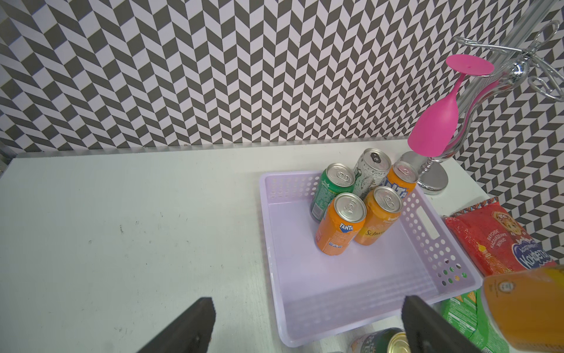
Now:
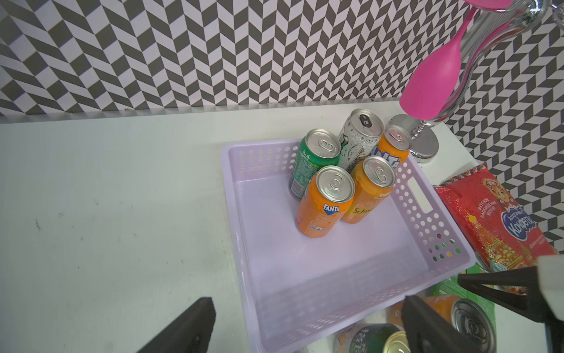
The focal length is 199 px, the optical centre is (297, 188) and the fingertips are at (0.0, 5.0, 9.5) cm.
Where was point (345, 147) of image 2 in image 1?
[359, 178]
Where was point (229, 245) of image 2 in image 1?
[259, 256]
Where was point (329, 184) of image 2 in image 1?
[344, 207]
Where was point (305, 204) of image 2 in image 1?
[324, 224]
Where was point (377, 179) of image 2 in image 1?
[386, 205]
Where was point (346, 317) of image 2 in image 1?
[357, 320]
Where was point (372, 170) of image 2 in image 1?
[382, 197]
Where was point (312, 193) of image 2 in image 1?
[331, 214]
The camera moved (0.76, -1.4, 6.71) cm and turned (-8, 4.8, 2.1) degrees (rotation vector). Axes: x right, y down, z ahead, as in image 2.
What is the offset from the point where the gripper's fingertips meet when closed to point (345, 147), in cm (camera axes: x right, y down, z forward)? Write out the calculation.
Match in image 1: (359, 178)
Lens distortion: small
With the camera's turn undone = (359, 178) rotated by (8, -4.8, -2.1) degrees = (341, 148)
Disparity in x = 341 - 345 = -4 px, too small to triangulate
Depth by eye ≈ 30.3 cm
Right of the camera ≈ 7.3 cm
Down from the camera ≈ -5.8 cm
Offset = (right, down, depth) - fingertips = (7.3, -5.8, 30.3) - (0.0, 5.0, 9.5) = (7.3, -10.8, 20.8) cm
Between the fingers? no
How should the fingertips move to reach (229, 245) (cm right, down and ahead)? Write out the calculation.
Match in image 1: (259, 256)
Lens distortion: small
With the camera's turn undone = (259, 256) rotated by (8, -4.8, -2.1) degrees = (245, 229)
Disparity in x = 245 - 229 = 16 px
Pixels from centre = 245 - 297 = -52 px
Depth = (focal length * move right - pixels from centre * move ahead) / disparity = (199 * 0.76 - (-52) * 6.71) / 16 = (151.24 - (-348.92)) / 16 = 500.16 / 16 = 31.3 cm
Right of the camera ≈ -10.8 cm
Down from the camera ≈ 8.5 cm
Offset = (right, down, depth) - fingertips = (-10.8, 8.5, 31.3) - (0.0, 5.0, 9.5) = (-10.8, 3.5, 21.8) cm
Between the fingers? no
